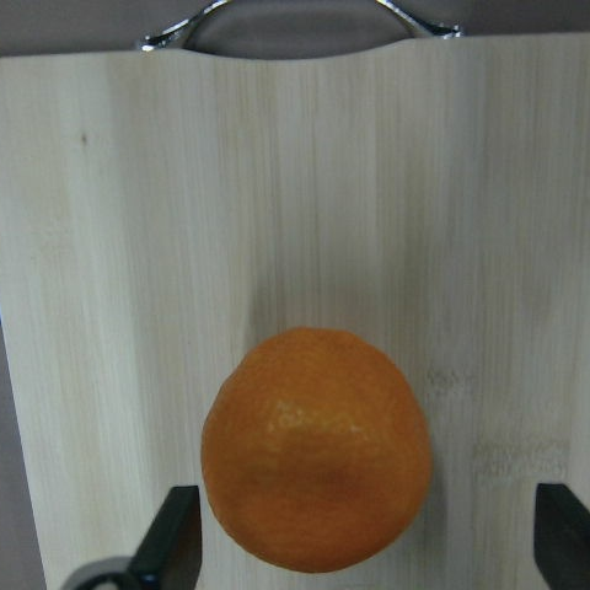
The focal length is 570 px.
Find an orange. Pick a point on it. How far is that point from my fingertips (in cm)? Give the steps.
Where the fingertips would meet: pixel (363, 501), depth ~ 16.0 cm
Orange: pixel (317, 445), depth ~ 16.0 cm
Ahead = object depth - fingertip depth = 16.0 - 16.0 = 0.0 cm
Right of the fingertips ~ -1.3 cm
Down from the fingertips ~ -1.6 cm
Total distance = sqrt(ahead**2 + right**2 + down**2) = sqrt(0.0**2 + (-1.3)**2 + (-1.6)**2) = 2.1 cm
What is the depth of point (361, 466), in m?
0.161
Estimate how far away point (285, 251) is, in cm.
20.9
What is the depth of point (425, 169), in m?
0.200
